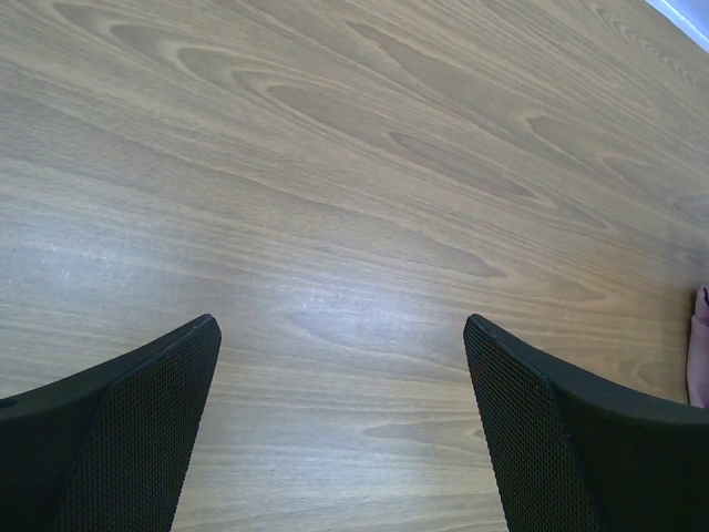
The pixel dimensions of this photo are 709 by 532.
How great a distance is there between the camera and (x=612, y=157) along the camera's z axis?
1.495 feet

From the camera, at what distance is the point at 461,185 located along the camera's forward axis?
1.162 feet

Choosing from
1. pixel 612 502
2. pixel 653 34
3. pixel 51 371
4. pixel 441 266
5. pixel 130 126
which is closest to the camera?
pixel 612 502

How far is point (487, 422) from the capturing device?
12.6cm

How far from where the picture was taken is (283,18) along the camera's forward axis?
0.296 metres

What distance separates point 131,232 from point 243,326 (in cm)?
8.2

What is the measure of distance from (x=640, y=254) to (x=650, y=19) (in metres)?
0.298

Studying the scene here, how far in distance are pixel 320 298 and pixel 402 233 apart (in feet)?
0.270

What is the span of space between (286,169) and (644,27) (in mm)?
504

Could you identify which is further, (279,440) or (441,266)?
(441,266)

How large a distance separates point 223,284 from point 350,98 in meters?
0.163

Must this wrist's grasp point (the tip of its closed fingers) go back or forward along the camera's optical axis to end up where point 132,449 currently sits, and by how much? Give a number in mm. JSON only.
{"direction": "back", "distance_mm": 56}

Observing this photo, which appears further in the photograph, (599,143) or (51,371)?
(599,143)

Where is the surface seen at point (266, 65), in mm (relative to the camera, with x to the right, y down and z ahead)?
(-61, -137, 287)

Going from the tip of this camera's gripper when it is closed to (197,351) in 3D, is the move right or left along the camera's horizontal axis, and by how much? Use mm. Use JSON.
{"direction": "left", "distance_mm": 42}

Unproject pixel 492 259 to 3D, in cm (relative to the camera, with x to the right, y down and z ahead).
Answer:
(11.3, -1.0, 36.1)

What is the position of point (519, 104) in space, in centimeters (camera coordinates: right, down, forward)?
(14.9, -15.3, 39.7)

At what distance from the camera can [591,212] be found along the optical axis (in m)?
0.429

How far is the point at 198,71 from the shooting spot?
26.6 cm

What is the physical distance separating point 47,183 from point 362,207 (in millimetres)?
187

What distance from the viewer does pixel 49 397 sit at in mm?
80

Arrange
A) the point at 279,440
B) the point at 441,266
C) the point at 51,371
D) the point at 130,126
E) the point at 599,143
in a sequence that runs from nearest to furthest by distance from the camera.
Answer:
the point at 51,371, the point at 130,126, the point at 279,440, the point at 441,266, the point at 599,143

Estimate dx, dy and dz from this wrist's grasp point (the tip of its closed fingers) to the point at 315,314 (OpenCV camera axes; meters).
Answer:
(-0.021, 0.009, 0.136)

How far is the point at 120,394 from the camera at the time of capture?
89 mm

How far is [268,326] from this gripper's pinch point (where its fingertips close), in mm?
131

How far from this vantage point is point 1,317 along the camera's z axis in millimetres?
210

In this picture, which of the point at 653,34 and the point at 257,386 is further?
the point at 653,34
